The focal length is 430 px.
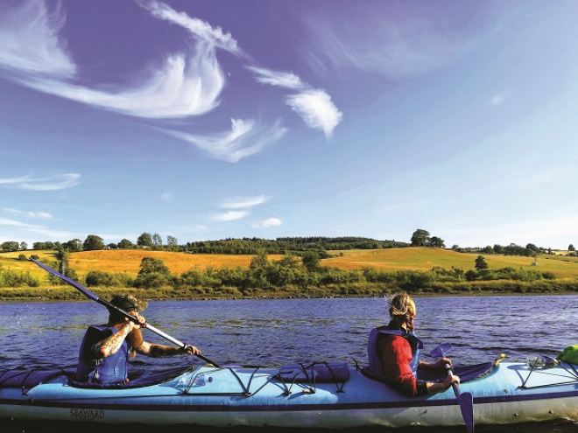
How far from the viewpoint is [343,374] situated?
620 cm

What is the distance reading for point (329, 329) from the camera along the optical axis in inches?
732

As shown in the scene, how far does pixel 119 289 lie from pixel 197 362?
49762 mm

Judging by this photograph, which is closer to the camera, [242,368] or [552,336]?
[242,368]

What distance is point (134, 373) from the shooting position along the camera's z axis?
916cm

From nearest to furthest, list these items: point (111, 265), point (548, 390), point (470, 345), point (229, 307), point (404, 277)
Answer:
point (548, 390) → point (470, 345) → point (229, 307) → point (404, 277) → point (111, 265)

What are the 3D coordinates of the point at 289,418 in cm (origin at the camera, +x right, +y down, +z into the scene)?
(1, 281, 591)

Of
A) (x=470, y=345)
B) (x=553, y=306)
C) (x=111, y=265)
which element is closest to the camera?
(x=470, y=345)

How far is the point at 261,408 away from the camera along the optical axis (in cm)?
591

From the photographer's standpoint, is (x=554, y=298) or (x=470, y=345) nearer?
(x=470, y=345)

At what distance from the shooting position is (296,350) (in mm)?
13406

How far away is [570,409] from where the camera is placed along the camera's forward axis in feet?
19.7

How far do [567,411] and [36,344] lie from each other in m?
16.5

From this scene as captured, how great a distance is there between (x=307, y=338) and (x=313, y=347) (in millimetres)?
2039

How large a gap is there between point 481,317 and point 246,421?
20.6m

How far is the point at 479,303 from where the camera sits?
35.2 metres

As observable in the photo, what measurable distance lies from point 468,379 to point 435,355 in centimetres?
56

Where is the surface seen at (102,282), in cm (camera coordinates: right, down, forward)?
(-2572, 916, 5856)

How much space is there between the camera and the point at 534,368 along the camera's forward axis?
6348 millimetres

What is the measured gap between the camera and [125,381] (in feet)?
21.6

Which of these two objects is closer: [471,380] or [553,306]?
[471,380]

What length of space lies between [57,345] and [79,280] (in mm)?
48663

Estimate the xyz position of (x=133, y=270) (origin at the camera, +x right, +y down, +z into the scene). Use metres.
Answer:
(-25.58, 8.94, 70.06)
